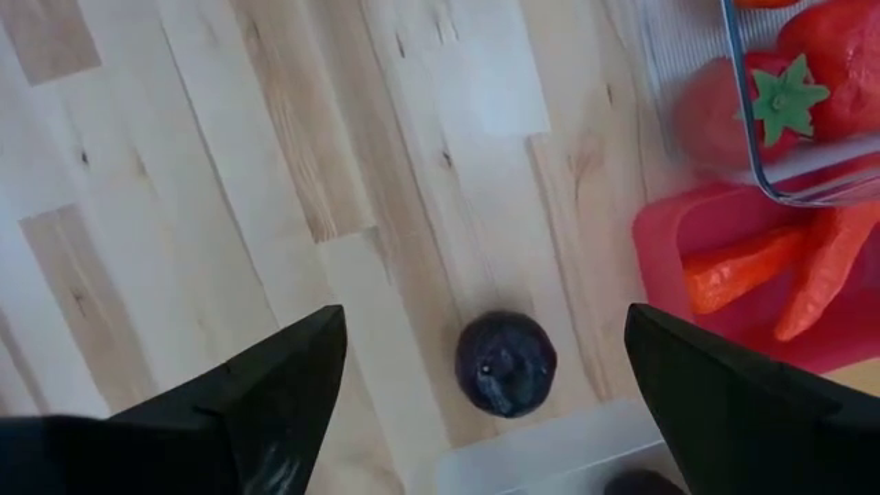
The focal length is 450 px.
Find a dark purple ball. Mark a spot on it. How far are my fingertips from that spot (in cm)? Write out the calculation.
Where the fingertips would meet: pixel (487, 326), depth ≈ 10.9 cm
Dark purple ball: pixel (505, 355), depth ≈ 27.0 cm
Ahead = object depth - fingertip depth = 27.0 - 10.9 = 16.1 cm
Right of the fingertips ≈ 2.6 cm
Down from the fingertips ≈ 4.5 cm
Distance = √(ahead² + right² + down²) = √(16.1² + 2.6² + 4.5²) = 16.9 cm
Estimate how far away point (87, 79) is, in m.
0.275
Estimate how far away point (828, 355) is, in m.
0.272
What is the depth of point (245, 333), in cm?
30.8
